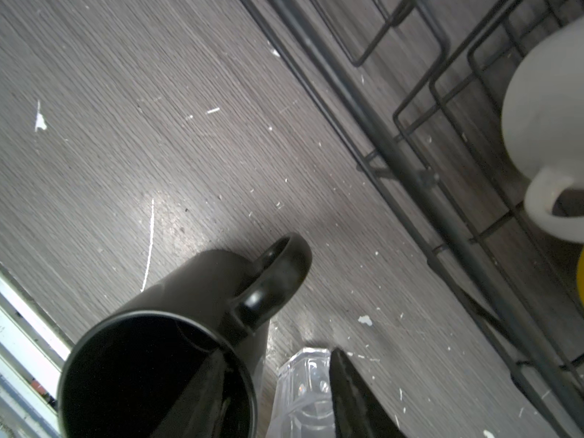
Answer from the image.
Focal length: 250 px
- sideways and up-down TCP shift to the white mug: Right: 14 cm / up: 6 cm
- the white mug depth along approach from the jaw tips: 5 cm
